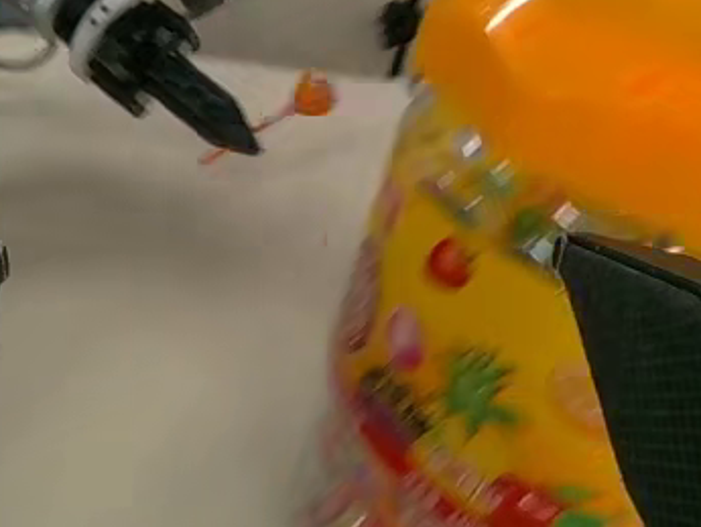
As the crow flies, the surface at (120, 60) to the surface at (198, 127) is fifty-eight millimetres.
From the viewpoint of this photo, the surface at (198, 127) is four hundred thirty-eight millimetres away.
The camera sees the surface at (425, 139) at a depth of two hundred nineteen millimetres.
